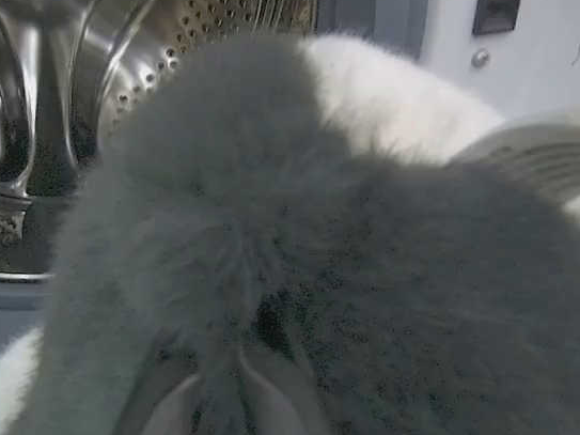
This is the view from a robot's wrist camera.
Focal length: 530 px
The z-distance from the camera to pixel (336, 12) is 10.2 inches.
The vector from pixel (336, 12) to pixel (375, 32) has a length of 1.1 inches.
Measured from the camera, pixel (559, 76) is 10.8 inches away.
